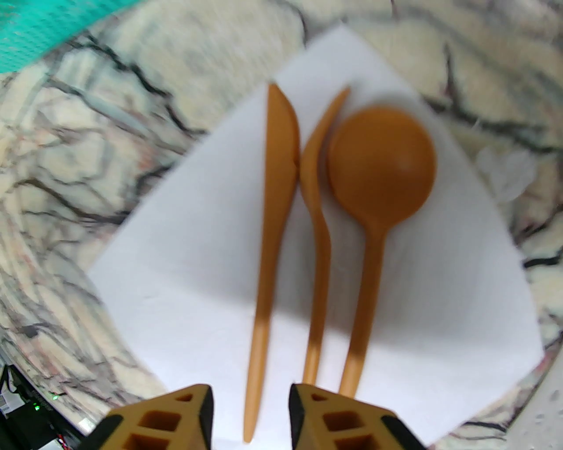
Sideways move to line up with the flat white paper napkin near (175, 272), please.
40mm left.

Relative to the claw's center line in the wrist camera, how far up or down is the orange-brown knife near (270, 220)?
32mm up.

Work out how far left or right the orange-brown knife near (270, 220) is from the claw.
4mm right.

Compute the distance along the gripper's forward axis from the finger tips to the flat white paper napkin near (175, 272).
58mm.

